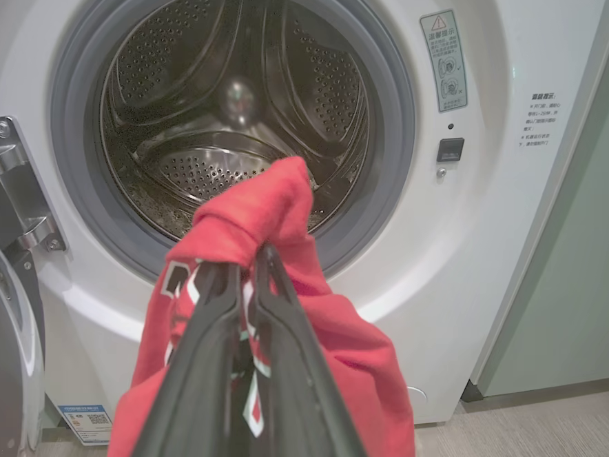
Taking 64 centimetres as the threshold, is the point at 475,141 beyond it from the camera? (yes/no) no
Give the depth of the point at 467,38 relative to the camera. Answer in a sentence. I'd estimate 28.4 centimetres.
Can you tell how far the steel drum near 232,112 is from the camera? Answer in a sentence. It's about 64.4 centimetres away.
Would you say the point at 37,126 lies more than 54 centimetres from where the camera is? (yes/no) no
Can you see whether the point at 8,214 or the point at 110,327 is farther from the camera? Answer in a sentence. The point at 110,327, it's more distant.
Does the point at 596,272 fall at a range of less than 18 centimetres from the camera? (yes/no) no
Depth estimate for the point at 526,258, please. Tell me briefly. Approximately 43.4 centimetres.
